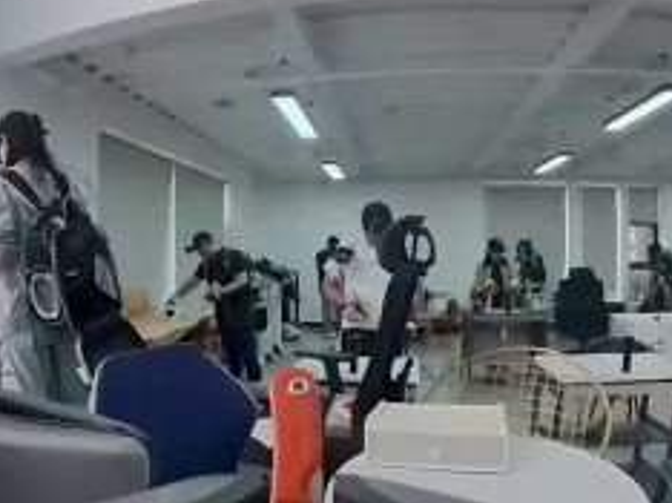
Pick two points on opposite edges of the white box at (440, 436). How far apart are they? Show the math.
Actual span ≈ 24.1 cm
Opposite edges: (365, 434), (506, 439)
Apparent span = sqrt((506 - 365)^2 + (439 - 434)^2) = 141 px
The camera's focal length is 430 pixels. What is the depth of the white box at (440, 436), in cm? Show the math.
Distance = focal length * actual span / apparent span = 430 * 24.1 / 141 = 73.5 cm
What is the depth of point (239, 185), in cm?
556.7
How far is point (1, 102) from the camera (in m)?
2.503
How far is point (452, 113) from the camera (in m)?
4.452
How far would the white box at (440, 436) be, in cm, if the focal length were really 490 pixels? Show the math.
Distance = focal length * actual span / apparent span = 490 * 24.1 / 141 = 83.8 cm
